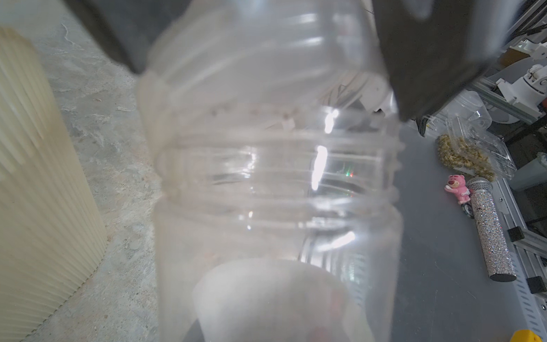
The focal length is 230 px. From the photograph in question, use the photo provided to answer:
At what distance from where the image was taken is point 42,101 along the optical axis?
0.142 meters

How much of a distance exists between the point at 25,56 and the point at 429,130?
2.726 feet

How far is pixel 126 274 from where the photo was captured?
27.3cm

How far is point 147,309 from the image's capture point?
26.0 cm

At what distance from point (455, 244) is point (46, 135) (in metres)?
0.640

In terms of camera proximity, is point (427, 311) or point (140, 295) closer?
point (140, 295)

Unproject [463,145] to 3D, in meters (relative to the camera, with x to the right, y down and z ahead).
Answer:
(0.503, -0.062, 0.626)

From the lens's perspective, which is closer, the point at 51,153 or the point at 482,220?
the point at 51,153

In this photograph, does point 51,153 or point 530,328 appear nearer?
point 51,153

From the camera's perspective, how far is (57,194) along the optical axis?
178 mm

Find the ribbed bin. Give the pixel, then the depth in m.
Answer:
(1, 185), 0.137 m

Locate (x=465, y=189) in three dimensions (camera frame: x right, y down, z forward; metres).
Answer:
(0.455, 0.043, 0.553)

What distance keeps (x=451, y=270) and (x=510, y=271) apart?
0.106 metres

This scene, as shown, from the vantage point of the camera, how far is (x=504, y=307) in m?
0.426

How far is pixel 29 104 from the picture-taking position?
13.3 centimetres

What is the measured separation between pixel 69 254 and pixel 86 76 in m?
0.329

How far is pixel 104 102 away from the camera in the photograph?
0.399m

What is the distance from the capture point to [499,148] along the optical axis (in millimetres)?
616

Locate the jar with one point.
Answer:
(273, 185)
